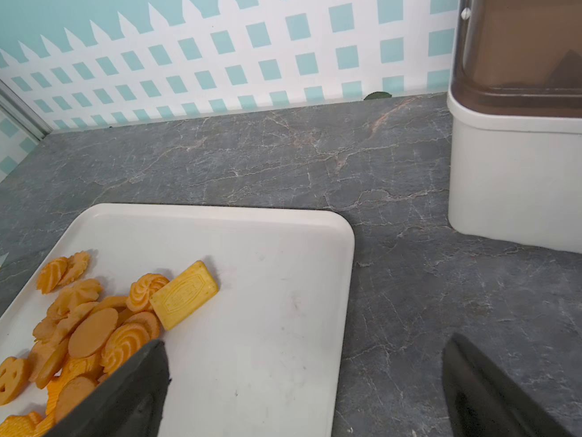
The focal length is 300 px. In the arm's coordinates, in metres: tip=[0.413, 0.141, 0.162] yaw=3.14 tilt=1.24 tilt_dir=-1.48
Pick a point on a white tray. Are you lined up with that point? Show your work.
White tray: pixel (253, 351)
Spot straight below the gripper: (361, 436)
Gap right in the image ≈ -0.082 m
Gap up in the image ≈ 0.054 m
Image right, in the arm's axes = (cos(yaw), sin(yaw)) = (cos(3.14), sin(3.14)) = (-1.000, 0.002)
Image up, in the arm's axes = (-sin(yaw), cos(yaw)) = (-0.002, -1.000)
Move = gap right · image right + gap up · image up = -0.082 · (-1.000, 0.002) + 0.054 · (-0.002, -1.000) = (0.082, -0.054) m
Target = tip + move = (0.413, 0.141) + (0.082, -0.054) = (0.495, 0.087) m
Length of the move = √(0.082² + (-0.054)²) = 0.098 m
Lined up (within 0.02 m)? 0.098 ≥ 0.02, so no
